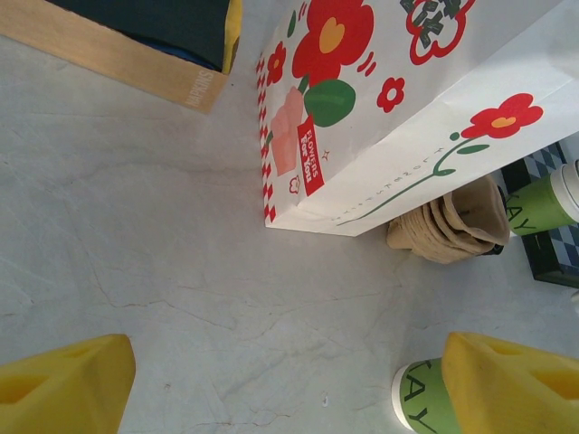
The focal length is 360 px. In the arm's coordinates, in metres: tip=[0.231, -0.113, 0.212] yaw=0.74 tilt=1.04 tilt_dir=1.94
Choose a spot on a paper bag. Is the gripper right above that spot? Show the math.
Paper bag: at (393, 103)
Going straight down, the gripper lands at: (135, 382)
Gap right in the picture: about 0.085 m
Gap up in the picture: about 0.146 m
Picture right, in the arm's axes = (cos(yaw), sin(yaw)) = (cos(0.74), sin(0.74)) = (0.738, 0.674)
Picture up, in the arm's axes = (-sin(yaw), cos(yaw)) = (-0.674, 0.738)
Move = gap right * picture right + gap up * picture up = 0.085 * (0.738, 0.674) + 0.146 * (-0.674, 0.738) = (-0.036, 0.165) m
New position = tip + move = (0.231, -0.113) + (-0.036, 0.165) = (0.195, 0.052) m
Distance to move = sqrt((-0.036)^2 + 0.165^2) = 0.169 m
Lined up (within 0.02 m)? 0.169 >= 0.02, so no
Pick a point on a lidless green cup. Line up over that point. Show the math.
Lidless green cup: at (421, 401)
Going straight down, the gripper lands at: (135, 382)
Gap right in the picture: about 0.229 m
Gap up in the picture: about -0.014 m
Picture right, in the arm's axes = (cos(yaw), sin(yaw)) = (cos(0.74), sin(0.74)) = (0.738, 0.674)
Picture up, in the arm's axes = (-sin(yaw), cos(yaw)) = (-0.674, 0.738)
Move = gap right * picture right + gap up * picture up = 0.229 * (0.738, 0.674) + (-0.014) * (-0.674, 0.738) = (0.178, 0.144) m
New position = tip + move = (0.231, -0.113) + (0.178, 0.144) = (0.409, 0.031) m
Distance to move = sqrt(0.178^2 + 0.144^2) = 0.229 m
Lined up before moving (within 0.02 m)? 0.229 >= 0.02, so no
